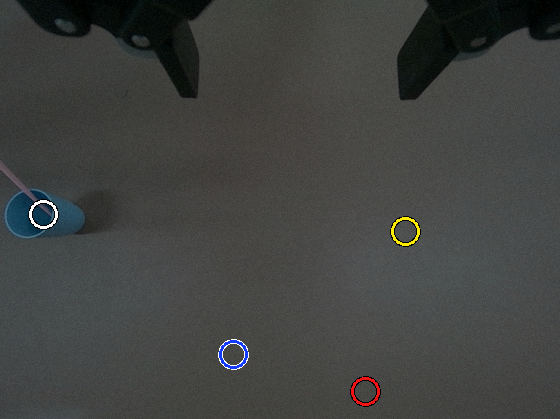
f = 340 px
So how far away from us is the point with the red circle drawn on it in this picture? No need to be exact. 563 mm from the camera.
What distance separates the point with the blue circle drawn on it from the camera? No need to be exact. Roughly 578 mm.
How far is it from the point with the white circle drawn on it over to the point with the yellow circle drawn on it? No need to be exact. Somewhere around 639 mm.
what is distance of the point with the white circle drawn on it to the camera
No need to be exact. Somewhere near 591 mm.
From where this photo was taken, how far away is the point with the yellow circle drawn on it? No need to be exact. Roughly 600 mm from the viewpoint.
